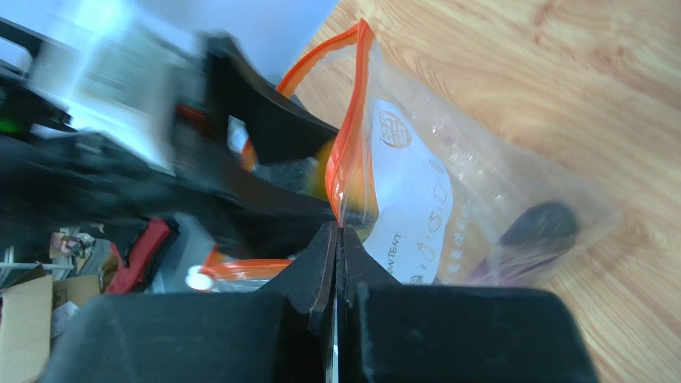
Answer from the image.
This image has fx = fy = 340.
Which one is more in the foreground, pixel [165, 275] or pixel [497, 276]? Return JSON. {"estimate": "pixel [497, 276]"}
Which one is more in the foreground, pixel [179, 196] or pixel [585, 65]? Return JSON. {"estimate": "pixel [179, 196]"}
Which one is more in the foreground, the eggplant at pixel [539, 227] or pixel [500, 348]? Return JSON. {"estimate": "pixel [500, 348]"}
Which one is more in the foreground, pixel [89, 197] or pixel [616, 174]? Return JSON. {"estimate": "pixel [89, 197]"}
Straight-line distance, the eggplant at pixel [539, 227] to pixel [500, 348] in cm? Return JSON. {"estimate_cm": 34.8}
